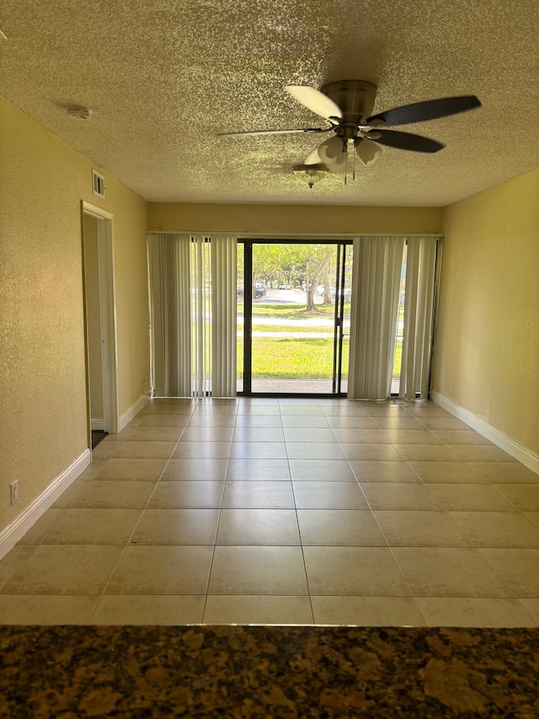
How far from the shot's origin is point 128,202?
544 cm

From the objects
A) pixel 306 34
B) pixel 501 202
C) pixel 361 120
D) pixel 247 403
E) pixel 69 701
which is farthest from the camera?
pixel 247 403

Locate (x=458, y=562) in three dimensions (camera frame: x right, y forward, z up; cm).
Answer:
(106, 282, -114)

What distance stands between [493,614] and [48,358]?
3.01 meters

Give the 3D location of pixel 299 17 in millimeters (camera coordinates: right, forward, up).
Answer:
(113, 1900, 1294)

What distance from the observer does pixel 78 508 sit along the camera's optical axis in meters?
3.42

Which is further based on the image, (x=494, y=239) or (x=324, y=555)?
(x=494, y=239)

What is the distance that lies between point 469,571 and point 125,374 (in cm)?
390

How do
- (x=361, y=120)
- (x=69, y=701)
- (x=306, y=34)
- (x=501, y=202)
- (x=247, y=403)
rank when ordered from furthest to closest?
(x=247, y=403)
(x=501, y=202)
(x=361, y=120)
(x=306, y=34)
(x=69, y=701)

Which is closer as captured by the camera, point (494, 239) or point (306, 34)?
point (306, 34)

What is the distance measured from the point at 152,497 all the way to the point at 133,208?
3.48m

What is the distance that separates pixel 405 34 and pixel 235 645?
7.36 feet

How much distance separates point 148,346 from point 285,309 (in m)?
1.96

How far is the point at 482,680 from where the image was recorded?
0.68m

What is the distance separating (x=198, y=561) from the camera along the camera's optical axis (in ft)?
9.15

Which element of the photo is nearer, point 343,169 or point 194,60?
point 194,60

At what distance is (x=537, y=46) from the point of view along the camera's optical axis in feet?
6.99

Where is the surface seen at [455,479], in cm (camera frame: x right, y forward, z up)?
(149, 404, -96)

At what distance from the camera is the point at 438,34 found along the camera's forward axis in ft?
6.67

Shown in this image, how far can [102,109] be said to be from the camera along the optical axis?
9.60 ft

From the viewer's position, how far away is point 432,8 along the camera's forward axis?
1838mm

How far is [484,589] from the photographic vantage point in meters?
2.56

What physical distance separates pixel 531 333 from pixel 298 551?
281cm
